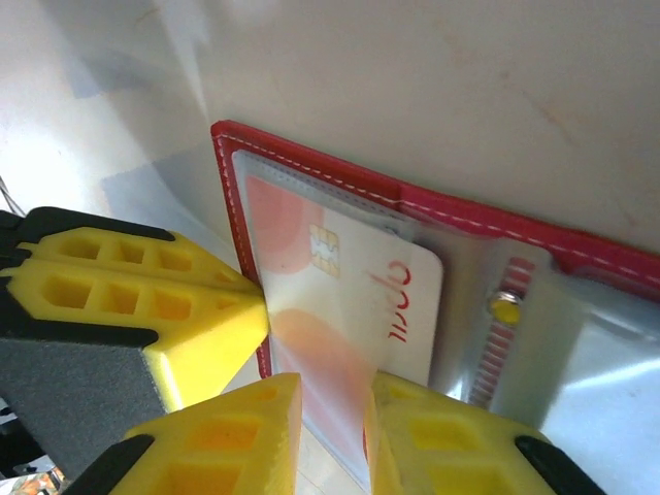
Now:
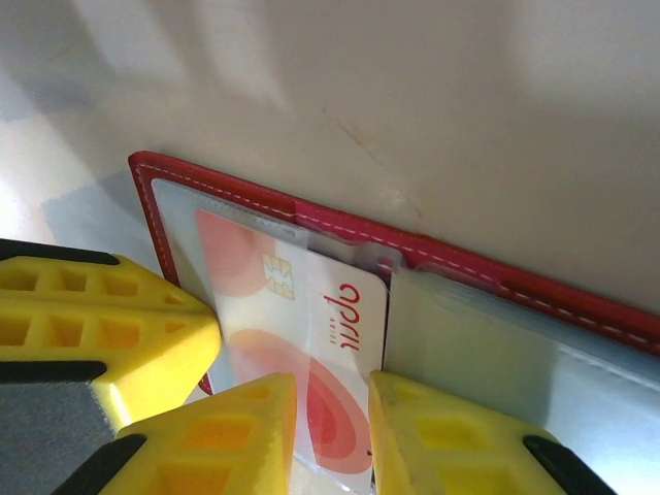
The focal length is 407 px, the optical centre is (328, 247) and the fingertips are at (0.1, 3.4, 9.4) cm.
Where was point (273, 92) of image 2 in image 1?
[427, 53]
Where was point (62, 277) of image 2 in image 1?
[122, 249]
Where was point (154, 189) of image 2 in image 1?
[234, 162]
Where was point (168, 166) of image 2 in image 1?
[251, 138]
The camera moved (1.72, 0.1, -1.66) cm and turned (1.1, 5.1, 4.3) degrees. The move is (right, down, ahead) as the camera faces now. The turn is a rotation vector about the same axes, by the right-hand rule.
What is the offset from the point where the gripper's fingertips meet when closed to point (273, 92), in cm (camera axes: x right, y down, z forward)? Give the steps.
In image 1: (427, 53)
Lens distortion: small
With the camera's turn undone = (427, 53) rotated by (-1.1, -5.1, -4.3) degrees = (375, 60)
Disparity in x = 375 - 273 = 102 px
Pixels from centre = 375 - 328 = 47 px
Depth = (focal length × move right - pixels from centre × move ahead) / disparity = (407 × 1.72 - 47 × (-1.66)) / 102 = (700.04 - (-78.02)) / 102 = 778.06 / 102 = 7.6 cm
Right of the camera = (x - centre x) × depth / focal length = (273 - 328) × 7.6 / 407 = -1.0 cm
Down from the camera = (y - centre y) × depth / focal length = (92 - 247) × 7.6 / 407 = -2.9 cm
From the fingertips = (right, down, depth) - fingertips = (-1.0, -2.9, 7.6) - (0.1, 3.4, 9.4) = (-1.1, -6.3, -1.8) cm
Would closing now pinch that exact spot? no
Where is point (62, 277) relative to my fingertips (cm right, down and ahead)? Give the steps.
In image 1: (122, 249)
Lens distortion: too large to triangulate
Estimated depth ≈ 11.3 cm
Right of the camera = (x - centre x) × depth / focal length = (62 - 328) × 11.3 / 407 = -7.4 cm
Down from the camera = (y - centre y) × depth / focal length = (277 - 247) × 11.3 / 407 = 0.8 cm
From the fingertips = (right, down, depth) - fingertips = (-7.4, 0.8, 11.3) - (0.1, 3.4, 9.4) = (-7.5, -2.6, 1.9) cm
Would closing now pinch that exact spot? no
